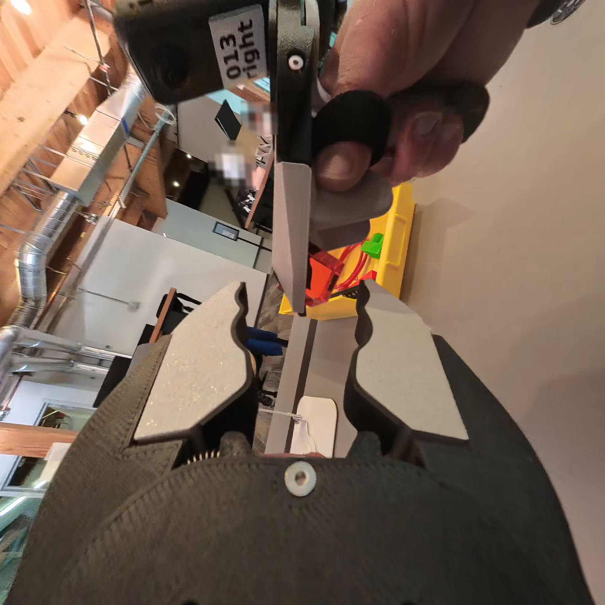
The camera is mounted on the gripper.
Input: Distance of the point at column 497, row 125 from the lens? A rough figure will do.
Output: 0.3 m
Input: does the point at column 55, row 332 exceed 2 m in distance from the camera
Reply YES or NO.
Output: YES
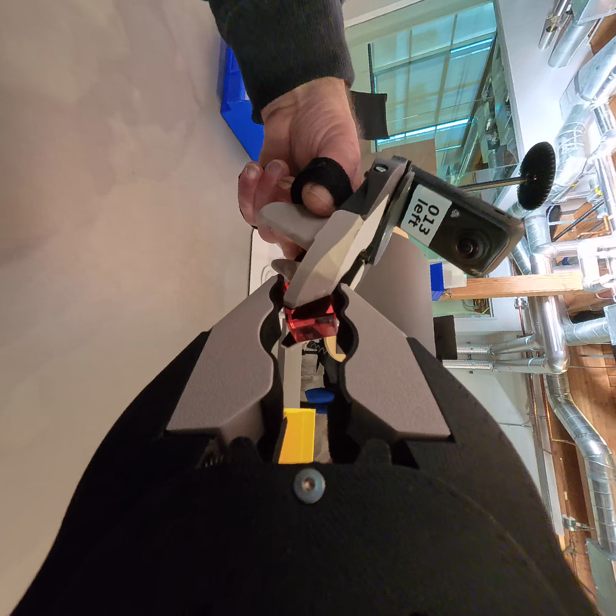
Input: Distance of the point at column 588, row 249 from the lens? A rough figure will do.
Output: 2.2 m
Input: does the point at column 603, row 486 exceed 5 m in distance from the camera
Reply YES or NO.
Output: NO
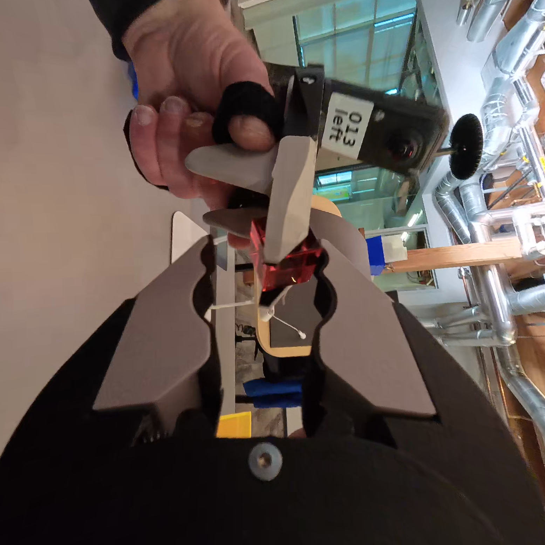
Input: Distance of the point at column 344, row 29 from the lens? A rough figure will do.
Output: 4.7 m
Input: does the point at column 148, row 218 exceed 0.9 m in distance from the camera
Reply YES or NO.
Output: NO
